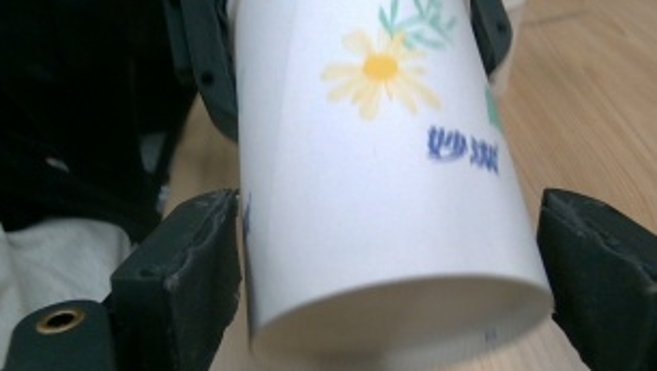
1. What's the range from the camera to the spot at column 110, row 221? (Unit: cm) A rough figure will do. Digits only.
35
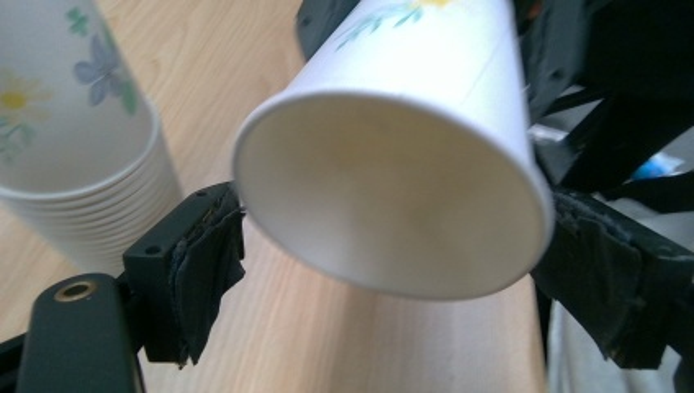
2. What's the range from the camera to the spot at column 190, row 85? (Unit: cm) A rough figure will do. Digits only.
32
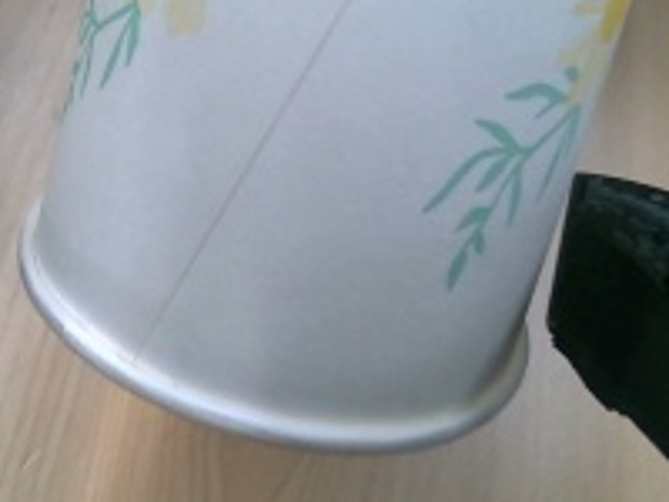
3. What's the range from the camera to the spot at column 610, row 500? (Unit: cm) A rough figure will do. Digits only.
22
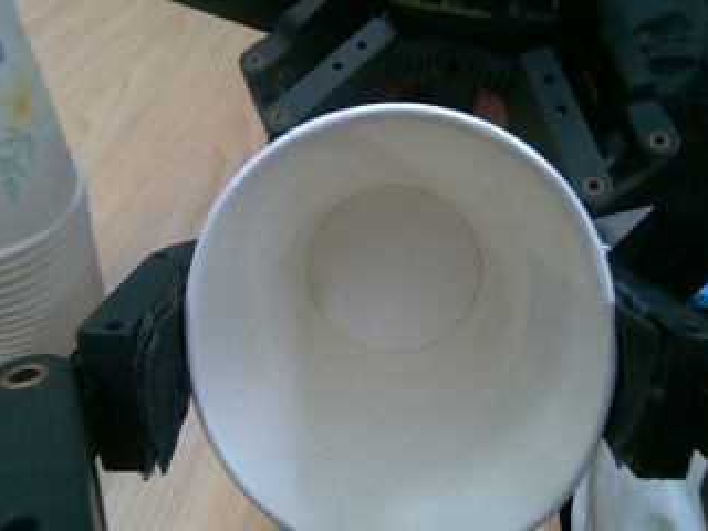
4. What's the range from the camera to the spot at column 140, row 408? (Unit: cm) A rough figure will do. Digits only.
7
